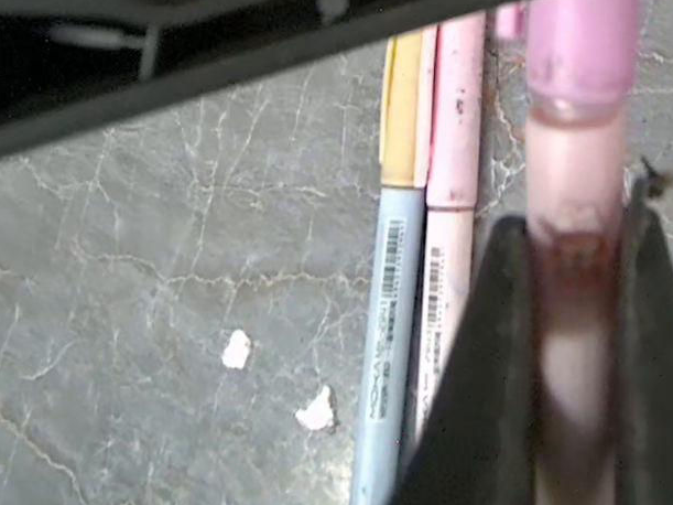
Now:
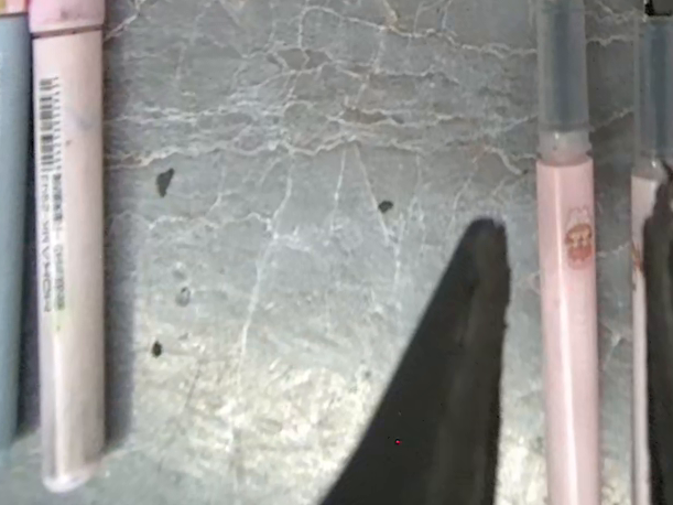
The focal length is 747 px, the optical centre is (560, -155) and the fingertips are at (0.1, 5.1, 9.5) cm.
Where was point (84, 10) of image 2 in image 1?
[464, 193]
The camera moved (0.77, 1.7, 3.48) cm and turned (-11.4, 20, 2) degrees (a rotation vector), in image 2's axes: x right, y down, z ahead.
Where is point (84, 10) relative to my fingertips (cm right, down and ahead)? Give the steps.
Match in image 1: (464, 193)
Lens distortion: small
Without the rotation = (464, 193) rotated by (11.4, -20, -2) degrees = (203, 59)
Disparity in x = 203 - 84 = 119 px
Pixels from centre = 203 - 560 = -357 px
Depth = (focal length · move right - pixels from centre · move ahead) / disparity = (747 · 0.77 - (-357) · 3.48) / 119 = (575.19 - (-1242.36)) / 119 = 1817.55 / 119 = 15.3 cm
Right of the camera ≈ -9.8 cm
Down from the camera ≈ 3.2 cm
From the fingertips = (right, down, depth) - fingertips = (-9.8, 3.2, 15.3) - (0.1, 5.1, 9.5) = (-9.9, -1.9, 5.8) cm
Would closing now pinch that exact spot? no
